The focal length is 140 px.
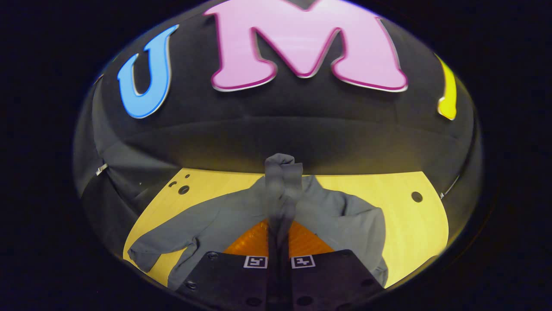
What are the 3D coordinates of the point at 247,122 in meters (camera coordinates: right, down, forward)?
(-0.066, -0.096, 0.299)

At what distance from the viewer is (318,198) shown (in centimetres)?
36.6

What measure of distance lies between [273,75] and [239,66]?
0.065 metres

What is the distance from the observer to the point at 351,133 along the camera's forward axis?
0.972ft

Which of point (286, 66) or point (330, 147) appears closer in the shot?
point (286, 66)

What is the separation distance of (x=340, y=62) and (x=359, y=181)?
1.361ft

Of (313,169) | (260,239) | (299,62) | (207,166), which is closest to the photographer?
(260,239)

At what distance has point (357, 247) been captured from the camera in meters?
0.203

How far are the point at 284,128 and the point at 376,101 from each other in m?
0.225

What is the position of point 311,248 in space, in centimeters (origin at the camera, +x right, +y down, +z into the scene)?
(2.7, 7.8, 8.3)

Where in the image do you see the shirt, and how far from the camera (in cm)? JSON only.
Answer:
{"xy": [207, 222], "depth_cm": 31.2}

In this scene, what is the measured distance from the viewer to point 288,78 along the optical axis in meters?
0.207

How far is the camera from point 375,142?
0.308 m

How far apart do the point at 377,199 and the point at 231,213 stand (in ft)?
1.459

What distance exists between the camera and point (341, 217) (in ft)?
0.936

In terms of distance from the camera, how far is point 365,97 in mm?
214

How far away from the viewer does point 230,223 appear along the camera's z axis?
308 millimetres
